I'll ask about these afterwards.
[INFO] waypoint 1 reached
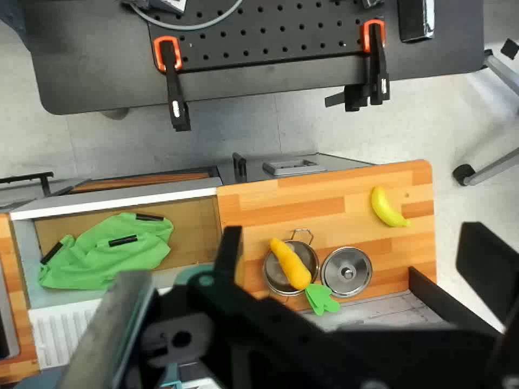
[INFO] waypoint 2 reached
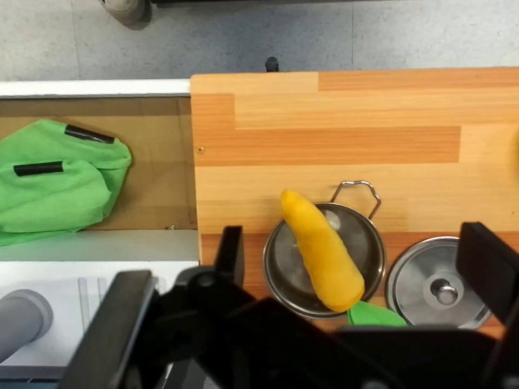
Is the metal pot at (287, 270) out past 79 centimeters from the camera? no
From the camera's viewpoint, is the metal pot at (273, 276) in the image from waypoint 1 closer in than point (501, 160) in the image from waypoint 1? yes
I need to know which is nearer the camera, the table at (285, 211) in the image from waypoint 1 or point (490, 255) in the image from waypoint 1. Point (490, 255) in the image from waypoint 1 is closest.
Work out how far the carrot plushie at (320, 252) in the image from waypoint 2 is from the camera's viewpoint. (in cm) Somewhere near 30.2 centimeters.
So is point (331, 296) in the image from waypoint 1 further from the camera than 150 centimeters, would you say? no
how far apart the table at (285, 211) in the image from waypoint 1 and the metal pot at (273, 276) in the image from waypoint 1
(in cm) Approximately 11.8 centimeters.
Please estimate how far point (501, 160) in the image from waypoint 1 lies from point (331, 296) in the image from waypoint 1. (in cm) Somewhere around 85.9 centimeters.
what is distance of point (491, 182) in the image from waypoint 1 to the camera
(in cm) The camera is 137.7 centimeters from point (491, 182) in the image from waypoint 1.
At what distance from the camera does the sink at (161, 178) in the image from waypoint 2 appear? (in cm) Its depth is about 46.3 centimeters.
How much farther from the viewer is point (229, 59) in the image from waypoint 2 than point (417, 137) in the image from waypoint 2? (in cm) Around 57.0 centimeters, I think.
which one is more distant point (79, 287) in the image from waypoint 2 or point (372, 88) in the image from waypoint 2 Looks like point (79, 287) in the image from waypoint 2.
